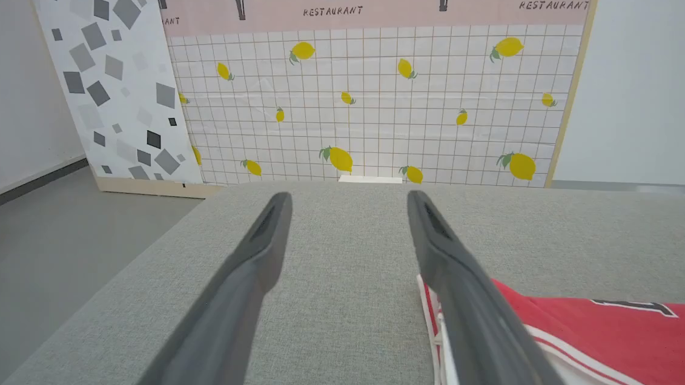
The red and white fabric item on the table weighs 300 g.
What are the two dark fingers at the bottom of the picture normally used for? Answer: gripping and picking up objects
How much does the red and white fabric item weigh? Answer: The red and white fabric item weighs 300 g.
I need to know which is nearer the camera, point (397,28) or the garment seen at (605,341). Answer: garment seen at (605,341)
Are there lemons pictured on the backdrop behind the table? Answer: Yes, yellow lemons are printed on the backdrop.
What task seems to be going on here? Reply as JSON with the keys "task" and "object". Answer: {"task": "handling cloth, possibly to fold or move it", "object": "red and white fabric item"}
Is the separation between point (464,199) and the camera under 20 centimetres? Answer: No.
